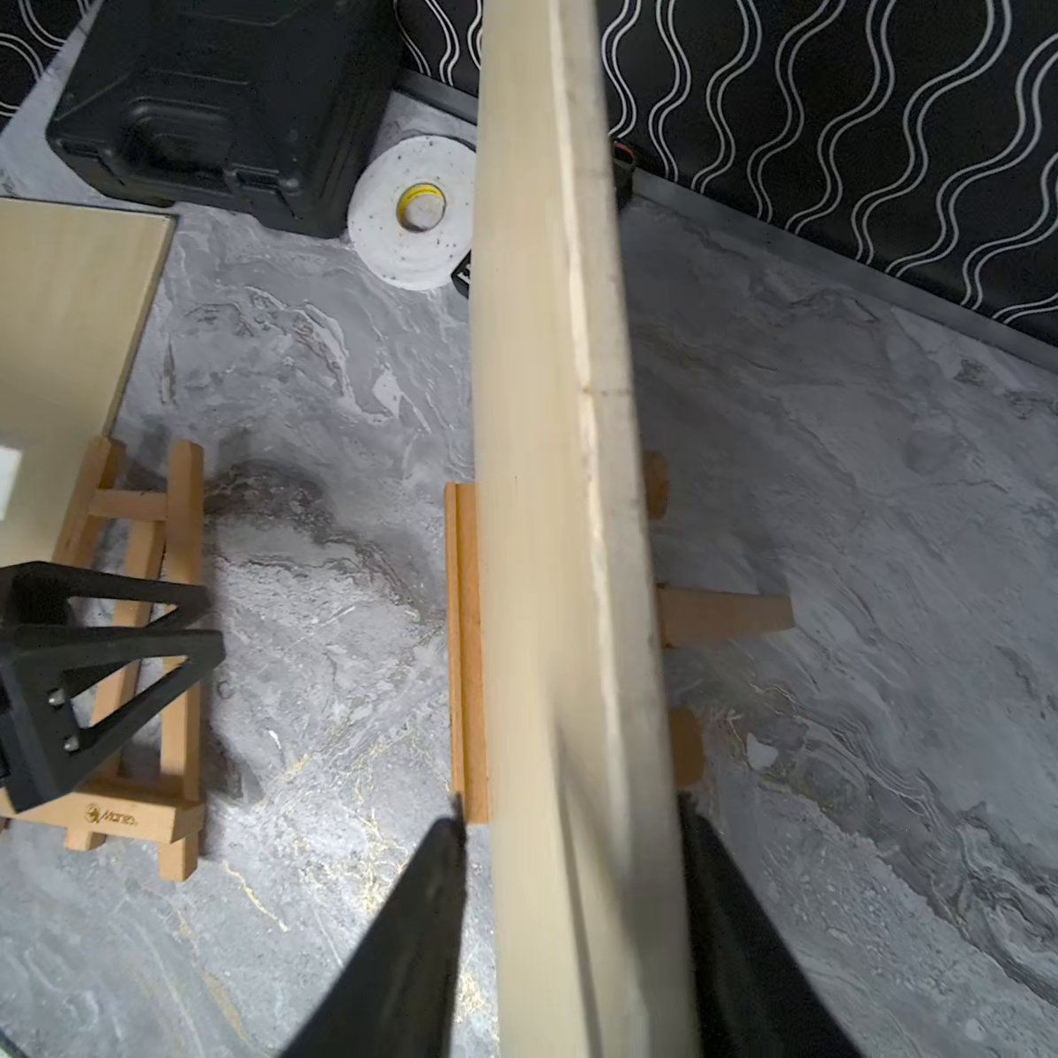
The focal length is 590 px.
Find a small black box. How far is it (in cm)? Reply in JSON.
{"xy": [221, 100], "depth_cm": 43.5}
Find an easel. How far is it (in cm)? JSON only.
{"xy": [115, 806], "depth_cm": 36.2}
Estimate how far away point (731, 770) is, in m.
0.380
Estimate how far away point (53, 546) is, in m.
0.449
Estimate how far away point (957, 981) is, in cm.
34.8
